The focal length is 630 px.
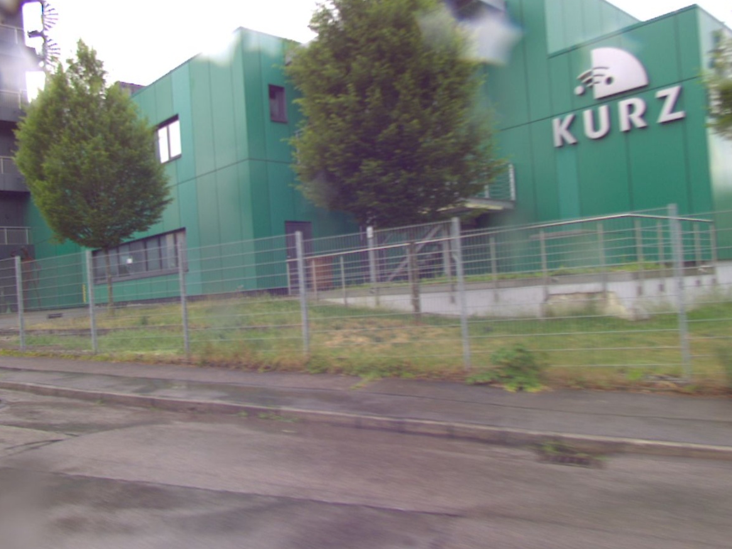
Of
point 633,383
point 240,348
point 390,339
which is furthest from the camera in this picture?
point 240,348

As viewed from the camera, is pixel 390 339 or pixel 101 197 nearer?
pixel 390 339

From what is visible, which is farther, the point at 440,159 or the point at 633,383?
the point at 440,159

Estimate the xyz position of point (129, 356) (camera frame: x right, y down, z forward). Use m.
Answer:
(-4.46, 1.50, 11.31)

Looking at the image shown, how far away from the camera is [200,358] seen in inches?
416

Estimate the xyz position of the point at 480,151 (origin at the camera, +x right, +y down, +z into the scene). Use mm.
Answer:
(2099, -2231, 12062)

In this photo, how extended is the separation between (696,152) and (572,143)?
2816mm

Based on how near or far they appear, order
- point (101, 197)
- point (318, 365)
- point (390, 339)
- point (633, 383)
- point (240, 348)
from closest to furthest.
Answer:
1. point (633, 383)
2. point (318, 365)
3. point (390, 339)
4. point (240, 348)
5. point (101, 197)

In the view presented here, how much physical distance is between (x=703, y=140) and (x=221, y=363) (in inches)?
466

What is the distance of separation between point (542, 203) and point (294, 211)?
7448 millimetres

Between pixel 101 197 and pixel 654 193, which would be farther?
pixel 101 197

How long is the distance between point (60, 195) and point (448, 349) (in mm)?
11805

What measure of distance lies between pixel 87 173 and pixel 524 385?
42.6 ft

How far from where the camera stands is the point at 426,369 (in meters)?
8.86

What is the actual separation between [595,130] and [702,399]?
10.5 metres

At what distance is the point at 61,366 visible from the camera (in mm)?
11221

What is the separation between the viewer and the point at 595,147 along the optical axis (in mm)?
16724

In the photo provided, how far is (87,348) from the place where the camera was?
1278 cm

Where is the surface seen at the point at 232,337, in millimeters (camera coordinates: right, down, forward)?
(-2689, 1231, 12289)

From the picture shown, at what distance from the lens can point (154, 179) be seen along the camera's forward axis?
1895 centimetres

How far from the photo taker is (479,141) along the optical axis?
11736mm

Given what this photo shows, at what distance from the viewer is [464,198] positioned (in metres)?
12.5

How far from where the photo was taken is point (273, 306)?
15.9 meters
